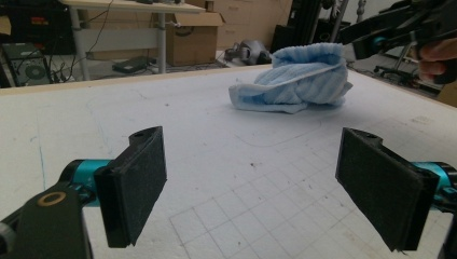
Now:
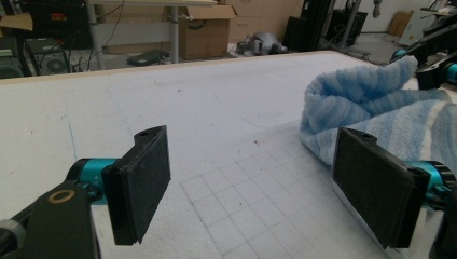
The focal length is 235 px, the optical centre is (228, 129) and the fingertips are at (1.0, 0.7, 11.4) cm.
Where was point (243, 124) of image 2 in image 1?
[237, 144]
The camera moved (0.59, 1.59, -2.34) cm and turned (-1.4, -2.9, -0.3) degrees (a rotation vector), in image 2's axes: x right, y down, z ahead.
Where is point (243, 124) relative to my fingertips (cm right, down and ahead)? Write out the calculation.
Match in image 1: (237, 144)
Lens distortion: small
With the camera's turn undone = (237, 144) rotated by (1.4, 2.9, 0.3) degrees = (249, 138)
Shift in y = 138 - 124 = 14 px
Pixels from centre = 138 - 129 = 9 px
Depth = (focal length · move down - pixels from centre · move ahead) / shift = (235 · 1.59 - 9 · (-2.34)) / 14 = (373.65 - (-21.06)) / 14 = 394.71 / 14 = 28.2 cm
Right of the camera = (x - centre x) · depth / focal length = (243 - 228) · 28.2 / 235 = 1.8 cm
Down from the camera = (y - centre y) · depth / focal length = (124 - 129) · 28.2 / 235 = -0.6 cm
Offset = (right, down, depth) - fingertips = (1.8, -0.6, 28.2) - (1.0, 0.7, 11.4) = (0.8, -1.3, 16.8) cm
Between the fingers? no
